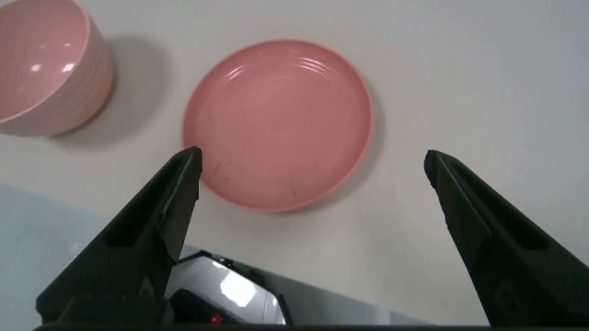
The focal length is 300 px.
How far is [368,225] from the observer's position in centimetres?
26.3

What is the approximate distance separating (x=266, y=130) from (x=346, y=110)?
0.272 feet

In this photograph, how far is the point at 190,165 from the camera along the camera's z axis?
11.6 centimetres

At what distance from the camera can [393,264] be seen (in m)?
0.250

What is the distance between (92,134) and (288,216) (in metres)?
0.237

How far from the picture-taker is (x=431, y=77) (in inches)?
12.33

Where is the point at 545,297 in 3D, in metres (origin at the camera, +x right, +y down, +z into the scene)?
(0.055, 0.029, 0.065)

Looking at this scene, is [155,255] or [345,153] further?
[345,153]

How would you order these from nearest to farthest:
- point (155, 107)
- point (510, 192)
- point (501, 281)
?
point (501, 281) → point (510, 192) → point (155, 107)

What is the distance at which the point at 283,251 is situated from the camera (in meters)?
0.264

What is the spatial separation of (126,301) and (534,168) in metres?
0.325

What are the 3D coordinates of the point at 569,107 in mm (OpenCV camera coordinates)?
(264, -54, 285)

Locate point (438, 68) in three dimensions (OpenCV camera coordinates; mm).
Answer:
(155, -101, 317)

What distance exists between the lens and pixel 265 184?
285 millimetres

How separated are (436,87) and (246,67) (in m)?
0.199

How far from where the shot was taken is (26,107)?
331 millimetres

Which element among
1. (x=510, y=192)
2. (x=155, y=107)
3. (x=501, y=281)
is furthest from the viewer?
(x=155, y=107)

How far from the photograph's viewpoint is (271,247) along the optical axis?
0.873 feet

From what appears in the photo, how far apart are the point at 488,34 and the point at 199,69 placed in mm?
323

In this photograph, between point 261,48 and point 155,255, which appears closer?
point 155,255

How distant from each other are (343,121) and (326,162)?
45 mm

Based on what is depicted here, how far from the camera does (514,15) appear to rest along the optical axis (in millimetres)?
332
